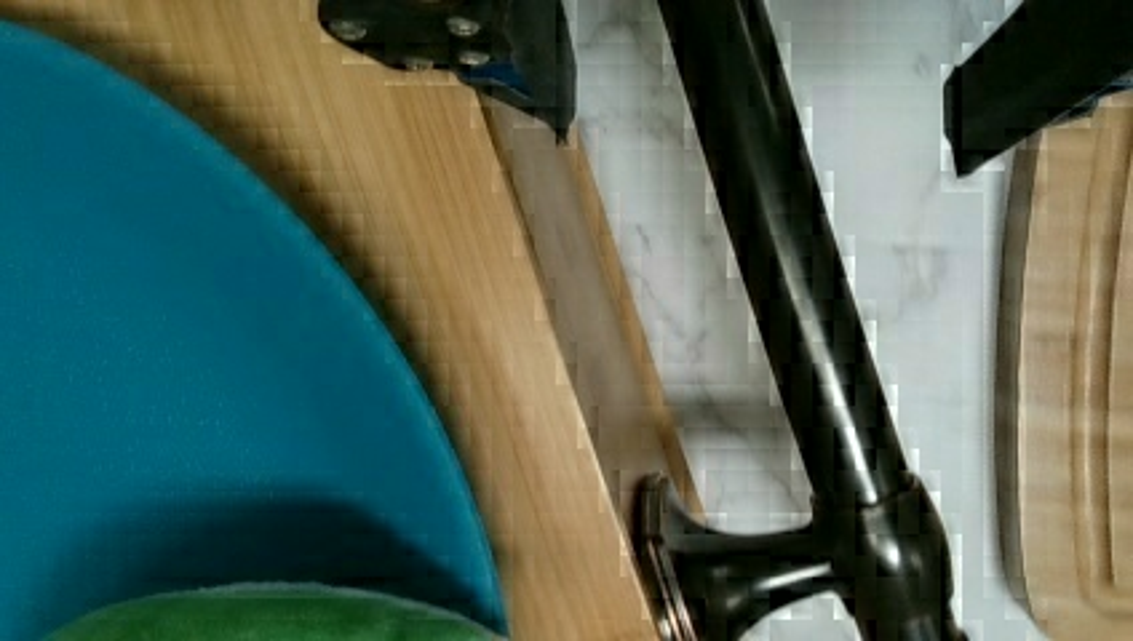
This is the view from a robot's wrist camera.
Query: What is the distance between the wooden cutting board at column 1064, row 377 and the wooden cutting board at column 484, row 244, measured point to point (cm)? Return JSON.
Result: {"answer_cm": 18.7}
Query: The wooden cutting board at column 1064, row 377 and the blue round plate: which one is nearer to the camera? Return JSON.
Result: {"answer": "blue round plate"}
